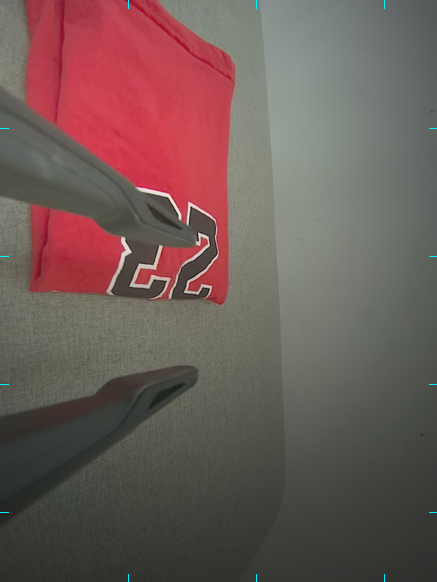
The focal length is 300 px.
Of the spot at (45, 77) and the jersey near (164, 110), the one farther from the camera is the jersey near (164, 110).
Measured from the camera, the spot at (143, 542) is 200 mm away.
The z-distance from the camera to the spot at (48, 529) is 151 mm.
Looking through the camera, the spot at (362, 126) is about 603 mm away.
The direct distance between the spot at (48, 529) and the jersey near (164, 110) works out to 277 mm.
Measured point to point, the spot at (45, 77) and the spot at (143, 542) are 314 mm apart.
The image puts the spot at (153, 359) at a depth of 221 mm.
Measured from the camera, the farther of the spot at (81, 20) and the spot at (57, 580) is the spot at (81, 20).
